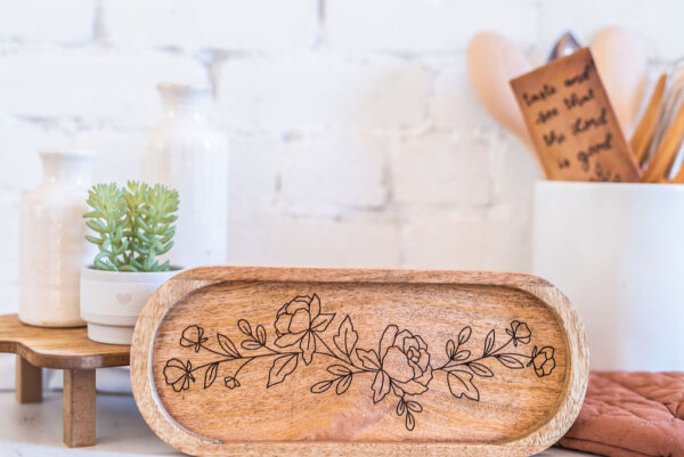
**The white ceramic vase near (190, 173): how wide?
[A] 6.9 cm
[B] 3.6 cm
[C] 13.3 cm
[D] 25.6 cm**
A

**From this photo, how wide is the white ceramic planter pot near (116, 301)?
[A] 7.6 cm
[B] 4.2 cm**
A

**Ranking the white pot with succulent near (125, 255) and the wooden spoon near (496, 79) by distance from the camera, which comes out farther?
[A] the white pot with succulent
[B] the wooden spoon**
B

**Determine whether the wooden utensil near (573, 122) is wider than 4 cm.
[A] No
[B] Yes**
B

